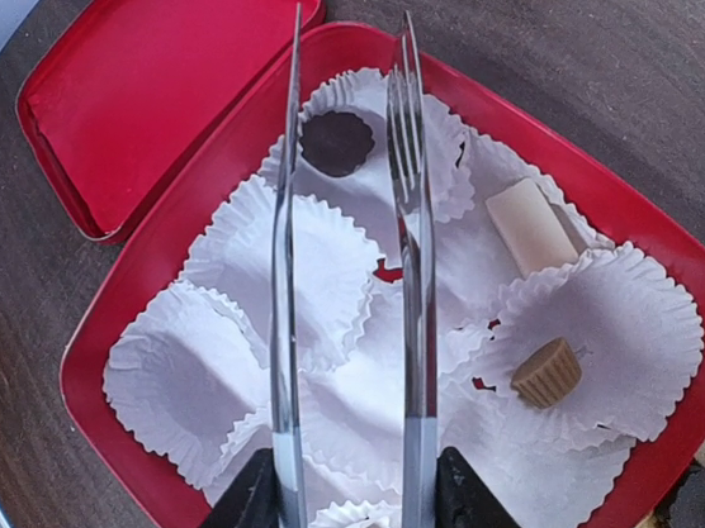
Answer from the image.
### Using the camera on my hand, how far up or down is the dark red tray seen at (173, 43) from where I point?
Up 104 millimetres.

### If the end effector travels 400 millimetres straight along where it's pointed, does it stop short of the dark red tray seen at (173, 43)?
Nope.

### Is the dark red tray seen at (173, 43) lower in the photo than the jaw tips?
Nope.

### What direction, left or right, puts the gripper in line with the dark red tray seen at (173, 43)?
Left.

